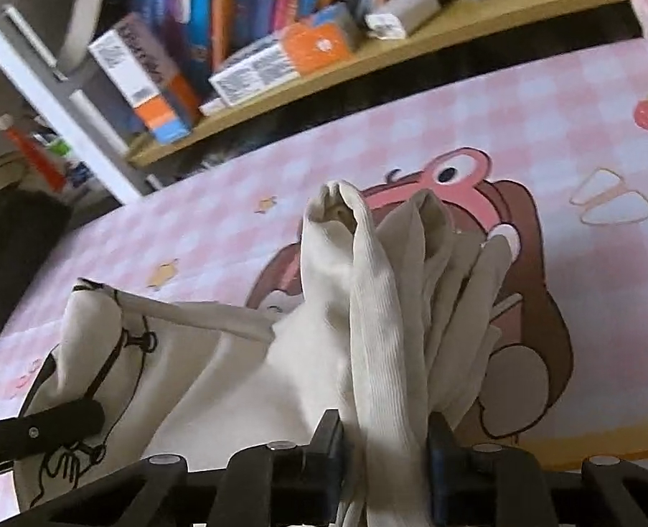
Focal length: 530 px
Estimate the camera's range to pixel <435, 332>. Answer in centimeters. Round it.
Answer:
The depth is 15cm.
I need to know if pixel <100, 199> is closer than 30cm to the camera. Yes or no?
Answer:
no
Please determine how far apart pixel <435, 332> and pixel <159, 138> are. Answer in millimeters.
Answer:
Approximately 502mm.
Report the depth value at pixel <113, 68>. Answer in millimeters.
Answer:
It's about 512mm away.
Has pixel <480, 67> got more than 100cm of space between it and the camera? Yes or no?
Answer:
no
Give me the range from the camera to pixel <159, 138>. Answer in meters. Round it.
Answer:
Roughly 0.57m.
